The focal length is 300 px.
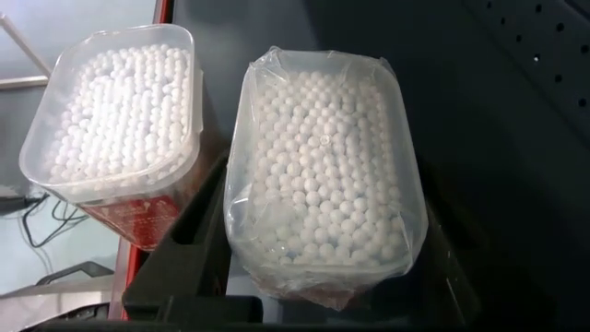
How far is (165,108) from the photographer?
126 millimetres

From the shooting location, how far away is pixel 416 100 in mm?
232

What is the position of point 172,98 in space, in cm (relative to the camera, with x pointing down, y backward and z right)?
(-2.8, -13.0, -5.1)

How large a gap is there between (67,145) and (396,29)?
27.3cm

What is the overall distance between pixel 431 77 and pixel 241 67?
157mm

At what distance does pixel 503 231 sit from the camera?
173 mm

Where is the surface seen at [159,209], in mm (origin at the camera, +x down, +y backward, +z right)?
(18, -126, -55)

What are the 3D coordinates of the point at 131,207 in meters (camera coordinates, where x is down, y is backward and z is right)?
(0.017, -0.121, -0.064)

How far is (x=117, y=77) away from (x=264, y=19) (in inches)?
7.78

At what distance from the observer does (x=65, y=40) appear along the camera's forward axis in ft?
5.390

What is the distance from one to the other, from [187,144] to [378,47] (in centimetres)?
21.4

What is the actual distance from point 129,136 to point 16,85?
2047 mm

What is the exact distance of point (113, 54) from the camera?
14.6 cm

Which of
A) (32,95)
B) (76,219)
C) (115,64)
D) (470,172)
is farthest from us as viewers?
(32,95)

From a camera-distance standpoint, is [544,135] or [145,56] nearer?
[145,56]

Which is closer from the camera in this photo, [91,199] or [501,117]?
[91,199]

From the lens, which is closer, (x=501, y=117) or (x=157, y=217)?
(x=157, y=217)

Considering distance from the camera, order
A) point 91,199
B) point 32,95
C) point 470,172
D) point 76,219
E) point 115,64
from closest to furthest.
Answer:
point 91,199 < point 115,64 < point 470,172 < point 76,219 < point 32,95

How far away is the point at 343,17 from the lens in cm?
29.6

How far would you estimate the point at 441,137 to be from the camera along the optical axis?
0.210 meters

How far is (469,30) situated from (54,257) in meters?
1.406

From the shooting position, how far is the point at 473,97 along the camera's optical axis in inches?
9.05

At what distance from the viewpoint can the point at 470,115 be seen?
0.220 meters
